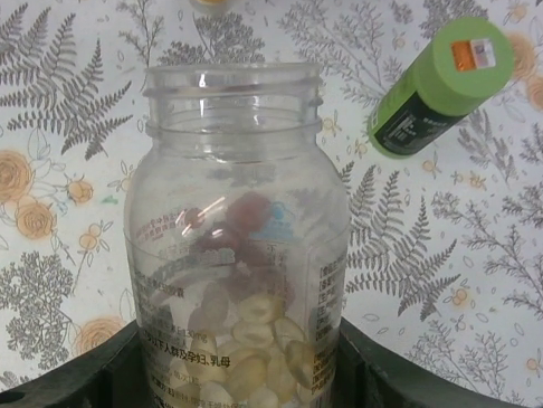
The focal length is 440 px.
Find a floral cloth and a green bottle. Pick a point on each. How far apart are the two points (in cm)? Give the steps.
Floral cloth: pixel (13, 106), depth ≈ 33.3 cm
Green bottle: pixel (466, 63), depth ≈ 24.9 cm
Offset in the image plane ≈ 30.5 cm
Depth offset = 33.3 - 24.9 = 8.4 cm
Total distance = sqrt(offset in the image plane^2 + depth offset^2) = sqrt(30.5^2 + 8.4^2) = 31.6 cm
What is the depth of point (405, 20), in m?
0.366
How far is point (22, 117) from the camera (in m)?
0.333
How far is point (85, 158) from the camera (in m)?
0.333
